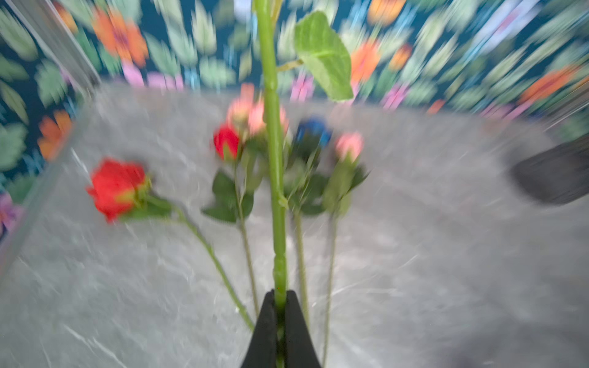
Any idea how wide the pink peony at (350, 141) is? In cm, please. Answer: 5.2 cm
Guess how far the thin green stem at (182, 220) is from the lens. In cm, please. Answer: 33.1 cm
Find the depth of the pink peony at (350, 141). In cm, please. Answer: 38.9 cm
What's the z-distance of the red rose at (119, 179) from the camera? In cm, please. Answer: 30.3 cm
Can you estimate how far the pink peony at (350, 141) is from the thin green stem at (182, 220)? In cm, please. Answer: 32.3 cm
